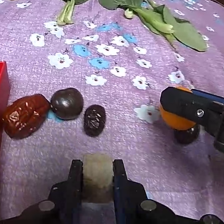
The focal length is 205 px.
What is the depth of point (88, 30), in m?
0.267
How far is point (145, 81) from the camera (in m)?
0.226
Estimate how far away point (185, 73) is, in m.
0.250
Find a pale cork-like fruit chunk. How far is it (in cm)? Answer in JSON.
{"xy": [97, 177], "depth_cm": 10.7}
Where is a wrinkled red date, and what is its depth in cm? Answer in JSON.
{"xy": [26, 115], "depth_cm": 14.9}
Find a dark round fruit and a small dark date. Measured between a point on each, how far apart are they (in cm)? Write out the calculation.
Dark round fruit: at (67, 103), depth ~ 16.4 cm
Small dark date: at (94, 120), depth ~ 16.5 cm
Offset across the image ~ 2.6 cm
Depth offset = 16.5 - 16.4 = 0.1 cm
Total distance = sqrt(offset across the image**2 + depth offset**2) = sqrt(2.6**2 + 0.1**2) = 2.6 cm
